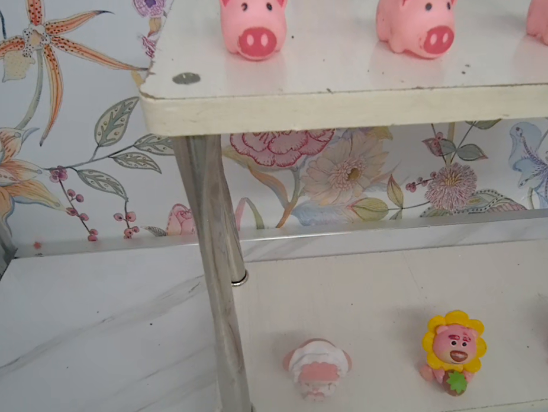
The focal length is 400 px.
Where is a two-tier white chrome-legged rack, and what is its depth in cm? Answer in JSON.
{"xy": [366, 301], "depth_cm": 45.1}
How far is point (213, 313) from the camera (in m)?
0.251
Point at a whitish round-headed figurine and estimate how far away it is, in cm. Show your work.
Position in the image: (318, 365)
Edge pixels: (296, 383), (343, 351)
Span in pixels = √((343 - 296)² + (383 - 351)²) = 57 px
Physical span ≈ 4.8 cm
Distance = focal length × physical span / span in pixels = 400 × 4.8 / 57 = 33.7 cm
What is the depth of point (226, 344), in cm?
27.3
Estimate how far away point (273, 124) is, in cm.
16.9
